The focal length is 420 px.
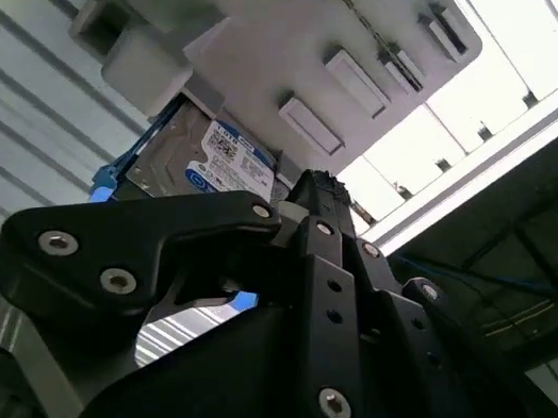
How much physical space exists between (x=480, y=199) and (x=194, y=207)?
1317mm

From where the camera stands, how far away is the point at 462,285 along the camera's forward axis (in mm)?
1392

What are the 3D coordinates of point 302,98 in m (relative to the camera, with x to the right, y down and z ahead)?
(0.018, -0.083, 0.318)

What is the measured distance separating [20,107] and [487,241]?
132.6 cm

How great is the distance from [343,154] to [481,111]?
0.369ft

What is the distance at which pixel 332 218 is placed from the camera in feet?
0.449

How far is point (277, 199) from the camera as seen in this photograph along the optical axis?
29.6 cm

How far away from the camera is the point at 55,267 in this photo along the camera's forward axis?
0.067 m

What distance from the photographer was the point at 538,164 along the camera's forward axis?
46.86 inches

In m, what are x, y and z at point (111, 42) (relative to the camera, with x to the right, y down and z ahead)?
(-0.110, -0.110, 0.284)

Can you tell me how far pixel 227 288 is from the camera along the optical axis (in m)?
0.108

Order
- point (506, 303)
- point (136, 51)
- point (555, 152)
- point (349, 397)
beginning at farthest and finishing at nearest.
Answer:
point (506, 303)
point (555, 152)
point (136, 51)
point (349, 397)

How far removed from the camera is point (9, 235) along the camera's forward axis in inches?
2.73

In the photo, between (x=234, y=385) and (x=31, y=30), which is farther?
(x=31, y=30)

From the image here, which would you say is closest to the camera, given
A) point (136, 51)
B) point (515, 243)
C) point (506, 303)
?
point (136, 51)

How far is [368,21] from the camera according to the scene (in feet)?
0.951

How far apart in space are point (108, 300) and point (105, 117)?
0.312m

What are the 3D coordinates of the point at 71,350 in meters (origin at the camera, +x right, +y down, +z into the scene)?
(-0.033, 0.023, 0.067)

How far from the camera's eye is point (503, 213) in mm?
1273

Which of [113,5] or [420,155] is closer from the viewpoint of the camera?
[113,5]

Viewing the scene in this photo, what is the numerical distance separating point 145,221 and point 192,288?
2.4 centimetres

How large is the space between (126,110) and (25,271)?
299 millimetres

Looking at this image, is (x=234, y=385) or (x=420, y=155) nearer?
(x=234, y=385)
